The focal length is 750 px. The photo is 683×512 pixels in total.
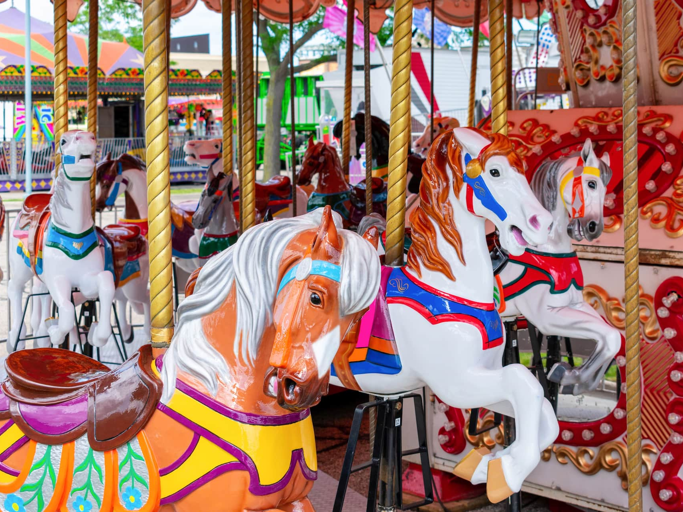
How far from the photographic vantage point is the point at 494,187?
2.03 metres

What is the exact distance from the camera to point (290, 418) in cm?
154

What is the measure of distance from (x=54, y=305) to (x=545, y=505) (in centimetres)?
290

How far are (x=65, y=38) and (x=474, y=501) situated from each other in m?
2.69

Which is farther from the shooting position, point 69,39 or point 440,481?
point 69,39

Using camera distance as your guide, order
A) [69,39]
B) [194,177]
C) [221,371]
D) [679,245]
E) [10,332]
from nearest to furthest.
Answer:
[221,371] < [679,245] < [10,332] < [69,39] < [194,177]

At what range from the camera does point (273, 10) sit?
22.2ft

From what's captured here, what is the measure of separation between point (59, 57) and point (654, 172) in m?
2.45

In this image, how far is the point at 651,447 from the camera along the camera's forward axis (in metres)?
3.00

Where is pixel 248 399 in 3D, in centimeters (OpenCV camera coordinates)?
(-18, 28, 149)

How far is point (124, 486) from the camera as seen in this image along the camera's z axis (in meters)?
1.54

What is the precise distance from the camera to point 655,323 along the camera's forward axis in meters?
3.01

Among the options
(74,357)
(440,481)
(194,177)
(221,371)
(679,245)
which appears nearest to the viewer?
(221,371)

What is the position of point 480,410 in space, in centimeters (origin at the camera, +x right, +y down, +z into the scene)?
(63, 69, 340)

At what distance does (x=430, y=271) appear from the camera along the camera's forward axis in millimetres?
2123

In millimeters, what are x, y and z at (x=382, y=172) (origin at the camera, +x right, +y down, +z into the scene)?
(297, -597, 5406)

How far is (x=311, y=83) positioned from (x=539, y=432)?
22999 mm

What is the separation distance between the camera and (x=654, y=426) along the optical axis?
3.00 m

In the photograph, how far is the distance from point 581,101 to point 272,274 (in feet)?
8.87

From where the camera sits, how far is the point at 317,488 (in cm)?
357

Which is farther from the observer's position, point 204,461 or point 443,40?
point 443,40

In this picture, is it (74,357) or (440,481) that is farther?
(440,481)

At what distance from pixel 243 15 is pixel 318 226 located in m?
1.77
